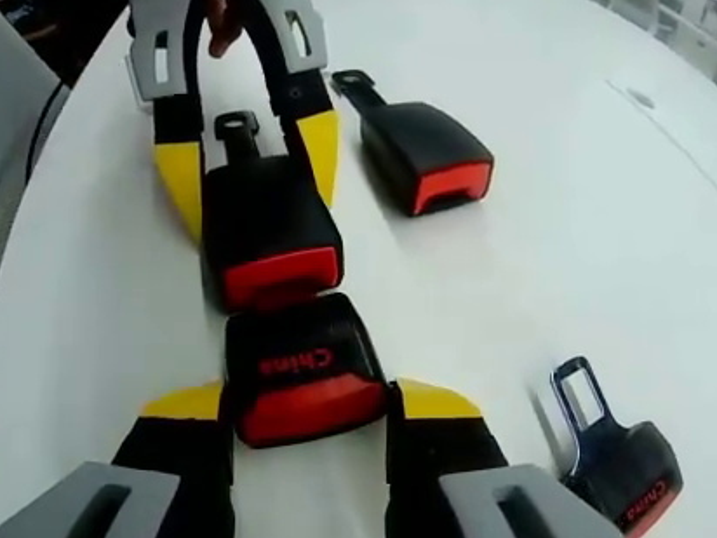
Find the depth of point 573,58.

~36.9 cm

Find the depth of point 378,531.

~10.5 cm

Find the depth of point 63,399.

~11.3 cm

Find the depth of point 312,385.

~11.0 cm

